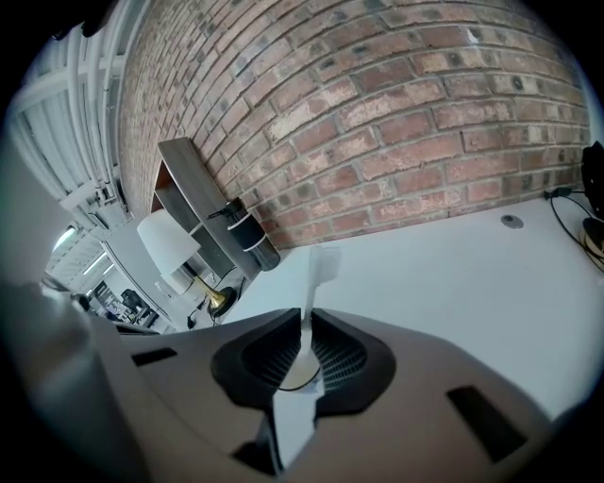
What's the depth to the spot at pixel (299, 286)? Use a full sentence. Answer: The camera is separated from the spot at pixel (299, 286) by 349 mm.
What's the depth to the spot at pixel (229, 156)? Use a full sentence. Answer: The camera is separated from the spot at pixel (229, 156) by 384 mm.
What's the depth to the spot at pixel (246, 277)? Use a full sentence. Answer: The camera is separated from the spot at pixel (246, 277) by 519 mm.
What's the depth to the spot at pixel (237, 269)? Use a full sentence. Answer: The camera is separated from the spot at pixel (237, 269) by 634 mm.
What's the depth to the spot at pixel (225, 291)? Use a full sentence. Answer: The camera is separated from the spot at pixel (225, 291) by 466 mm.
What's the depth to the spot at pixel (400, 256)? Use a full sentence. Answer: The camera is separated from the spot at pixel (400, 256) by 272 mm.
